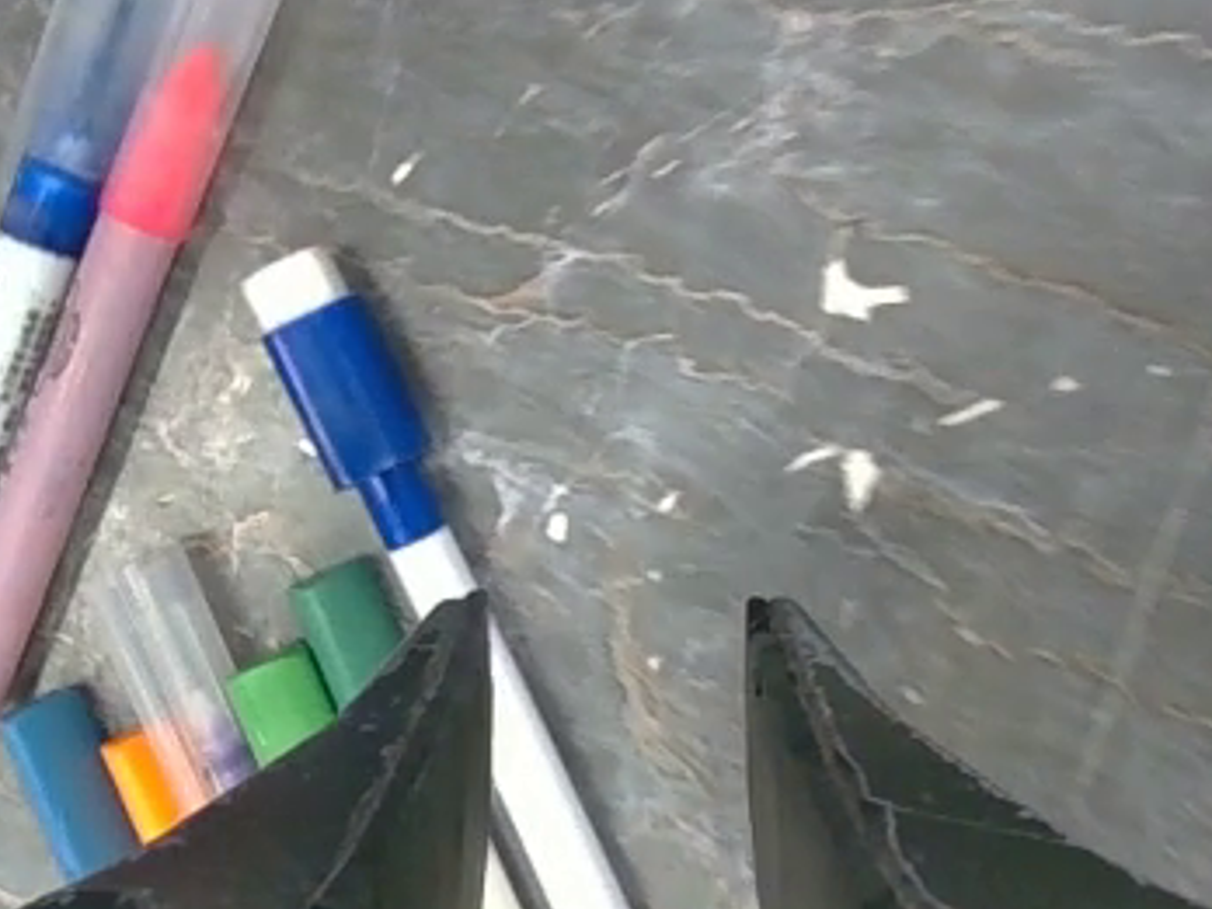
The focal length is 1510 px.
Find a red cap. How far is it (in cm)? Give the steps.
Pixel: (179, 123)
Edges: (141, 232), (202, 47)
Span in pixels = √((202 - 141)² + (232 - 47)²) = 195 px
Physical span ≈ 2.6 cm
Distance from the camera = focal length · physical span / span in pixels = 1510 · 2.6 / 195 = 20.1 cm
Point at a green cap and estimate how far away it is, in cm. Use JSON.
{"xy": [269, 705], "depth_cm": 20.5}
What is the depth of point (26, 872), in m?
0.223
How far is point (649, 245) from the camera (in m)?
0.206
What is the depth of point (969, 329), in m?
0.204
